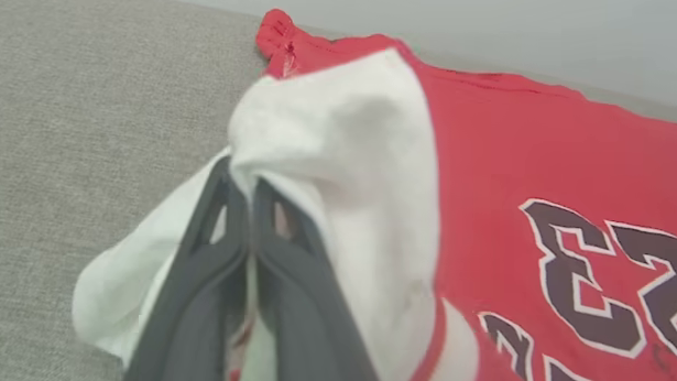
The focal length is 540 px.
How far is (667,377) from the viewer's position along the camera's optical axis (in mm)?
234

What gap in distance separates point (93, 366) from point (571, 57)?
0.630 meters

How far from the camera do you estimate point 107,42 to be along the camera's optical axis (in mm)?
315

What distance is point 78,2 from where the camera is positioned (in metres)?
0.352

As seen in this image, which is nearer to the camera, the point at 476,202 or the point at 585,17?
the point at 476,202

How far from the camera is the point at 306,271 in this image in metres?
0.076

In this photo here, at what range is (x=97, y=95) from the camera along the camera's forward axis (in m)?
0.270

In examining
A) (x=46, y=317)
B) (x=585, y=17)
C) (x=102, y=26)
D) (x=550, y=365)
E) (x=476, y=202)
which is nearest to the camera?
(x=46, y=317)

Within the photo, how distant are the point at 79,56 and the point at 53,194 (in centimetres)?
11.8

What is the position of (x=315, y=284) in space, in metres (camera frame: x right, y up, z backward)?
(-0.003, -0.013, -0.074)

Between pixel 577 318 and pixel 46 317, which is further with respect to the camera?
pixel 577 318

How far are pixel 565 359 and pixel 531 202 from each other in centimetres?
9.4

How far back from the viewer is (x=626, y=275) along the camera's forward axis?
27.4 centimetres

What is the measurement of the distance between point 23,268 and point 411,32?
51.5 cm

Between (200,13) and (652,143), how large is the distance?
13.08 inches

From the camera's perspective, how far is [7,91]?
25.3cm

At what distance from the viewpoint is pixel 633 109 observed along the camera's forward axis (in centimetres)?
44.7

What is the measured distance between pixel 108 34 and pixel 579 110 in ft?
1.088

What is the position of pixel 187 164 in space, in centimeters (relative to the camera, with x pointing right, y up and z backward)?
(-7.2, 1.2, -24.9)

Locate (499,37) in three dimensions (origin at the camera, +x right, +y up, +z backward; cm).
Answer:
(18.4, 17.6, -62.6)

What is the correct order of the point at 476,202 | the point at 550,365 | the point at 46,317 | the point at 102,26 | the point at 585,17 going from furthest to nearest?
the point at 585,17 > the point at 102,26 > the point at 476,202 > the point at 550,365 > the point at 46,317

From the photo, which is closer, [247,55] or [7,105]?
[7,105]

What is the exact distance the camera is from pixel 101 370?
0.173 m
